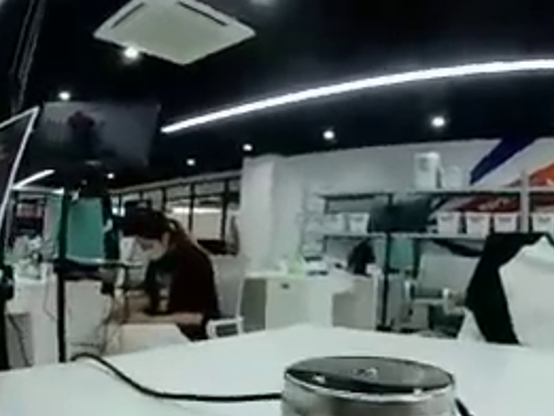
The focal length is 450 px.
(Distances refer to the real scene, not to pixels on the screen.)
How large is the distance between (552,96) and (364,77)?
2184 mm

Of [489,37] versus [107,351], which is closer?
[107,351]

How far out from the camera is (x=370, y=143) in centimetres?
610.0

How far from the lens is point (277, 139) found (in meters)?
6.279

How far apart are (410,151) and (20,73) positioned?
5257 mm

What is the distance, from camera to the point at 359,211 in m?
5.449

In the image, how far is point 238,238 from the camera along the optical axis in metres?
5.963

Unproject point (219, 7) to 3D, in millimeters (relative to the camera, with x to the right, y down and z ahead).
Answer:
(-462, -1413, 2931)

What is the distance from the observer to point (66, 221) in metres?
1.752

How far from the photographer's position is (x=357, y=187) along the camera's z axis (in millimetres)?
5663

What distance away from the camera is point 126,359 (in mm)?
622

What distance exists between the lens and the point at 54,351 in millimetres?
1707

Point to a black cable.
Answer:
[232,397]

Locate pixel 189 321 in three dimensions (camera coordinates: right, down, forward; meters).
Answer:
(-0.452, 0.552, 2.175)

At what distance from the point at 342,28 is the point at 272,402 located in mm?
3736

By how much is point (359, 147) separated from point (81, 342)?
4.629m

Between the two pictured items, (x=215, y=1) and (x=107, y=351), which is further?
(x=215, y=1)

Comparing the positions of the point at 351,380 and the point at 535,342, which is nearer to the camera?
the point at 351,380
